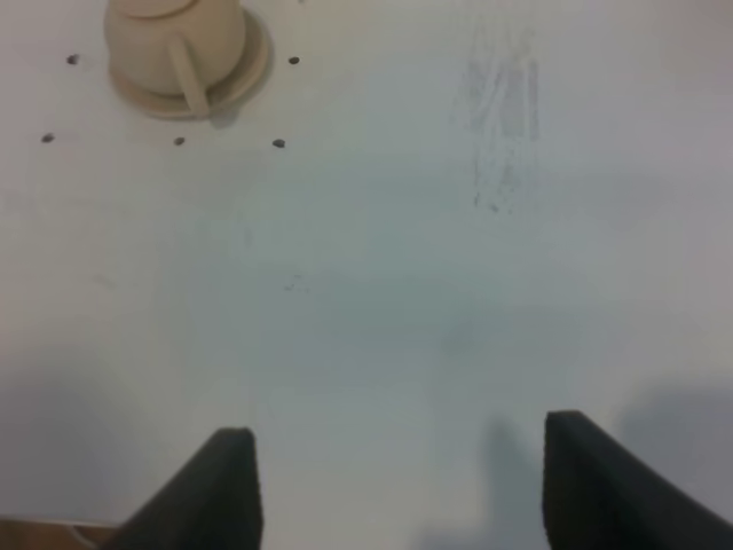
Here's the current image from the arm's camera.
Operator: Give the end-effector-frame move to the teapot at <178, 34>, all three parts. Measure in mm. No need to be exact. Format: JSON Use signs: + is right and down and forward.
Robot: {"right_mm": -104, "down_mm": -46, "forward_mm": 339}
